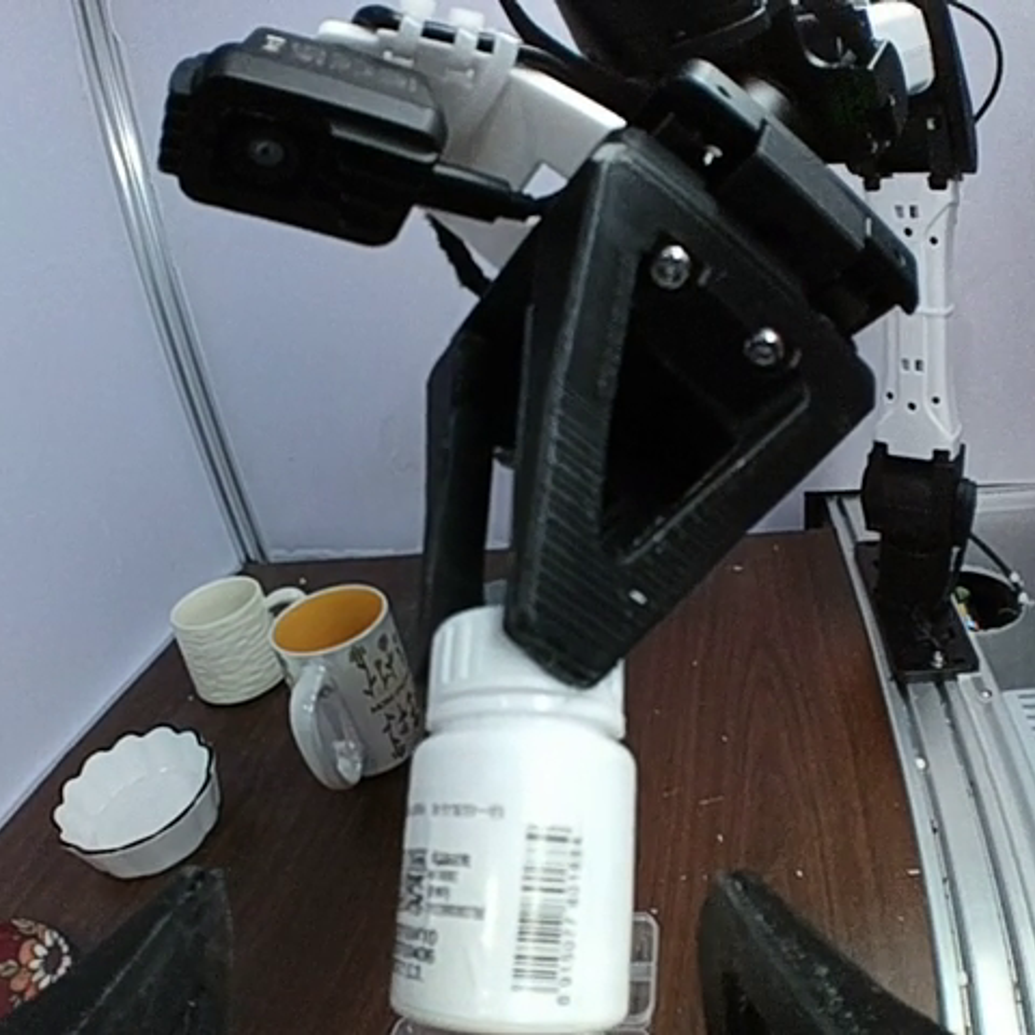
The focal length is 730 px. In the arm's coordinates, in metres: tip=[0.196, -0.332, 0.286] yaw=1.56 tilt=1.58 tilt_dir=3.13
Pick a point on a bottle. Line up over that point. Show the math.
Bottle: at (518, 846)
Spot straight below the gripper: (467, 915)
Error right in the image ~ 0.010 m
Error up in the image ~ -0.003 m
Image right, in the arm's axes = (cos(yaw), sin(yaw)) = (cos(1.56), sin(1.56)) = (0.011, 1.000)
Image up, in the arm's axes = (-sin(yaw), cos(yaw)) = (-1.000, 0.011)
Move = error right * image right + error up * image up = 0.010 * (0.011, 1.000) + (-0.003) * (-1.000, 0.011) = (0.003, 0.010) m
New position = tip + move = (0.196, -0.332) + (0.003, 0.010) = (0.199, -0.322) m
Length of the move = sqrt(0.003**2 + 0.010**2) = 0.010 m
Lined up to begin with (within 0.02 m)? 0.010 < 0.02, so yes
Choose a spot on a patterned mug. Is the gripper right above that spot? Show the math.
Patterned mug: at (356, 710)
Spot straight below the gripper: (467, 915)
Error right in the image ~ -0.125 m
Error up in the image ~ 0.329 m
Image right, in the arm's axes = (cos(yaw), sin(yaw)) = (cos(1.56), sin(1.56)) = (0.011, 1.000)
Image up, in the arm's axes = (-sin(yaw), cos(yaw)) = (-1.000, 0.011)
Move = error right * image right + error up * image up = -0.125 * (0.011, 1.000) + 0.329 * (-1.000, 0.011) = (-0.330, -0.121) m
New position = tip + move = (0.196, -0.332) + (-0.330, -0.121) = (-0.134, -0.453) m
Length of the move = sqrt((-0.330)**2 + (-0.121)**2) = 0.351 m
Lined up (within 0.02 m)? 0.351 >= 0.02, so no
